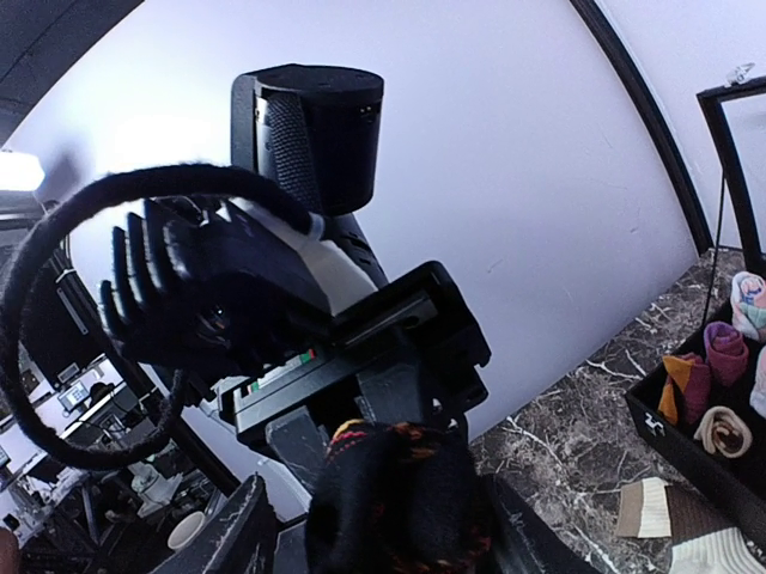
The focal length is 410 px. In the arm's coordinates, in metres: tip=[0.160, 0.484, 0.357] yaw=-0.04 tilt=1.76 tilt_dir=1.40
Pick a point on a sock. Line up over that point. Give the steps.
Sock: at (687, 385)
Spot straight below the gripper: (373, 495)
Gap right in the picture: about 0.227 m
Gap up in the picture: about 0.235 m
Picture right, in the arm's axes = (cos(yaw), sin(yaw)) = (cos(-0.04), sin(-0.04)) = (0.999, -0.040)
Picture up, in the arm's axes = (-sin(yaw), cos(yaw)) = (0.040, 0.999)
Move = gap right * picture right + gap up * picture up = 0.227 * (0.999, -0.040) + 0.235 * (0.040, 0.999) = (0.236, 0.226) m
Goal = tip + move = (0.160, 0.484) + (0.236, 0.226) = (0.396, 0.710) m
Distance to move = sqrt(0.236^2 + 0.226^2) = 0.327 m
Lined up already (within 0.02 m)? 0.327 >= 0.02, so no
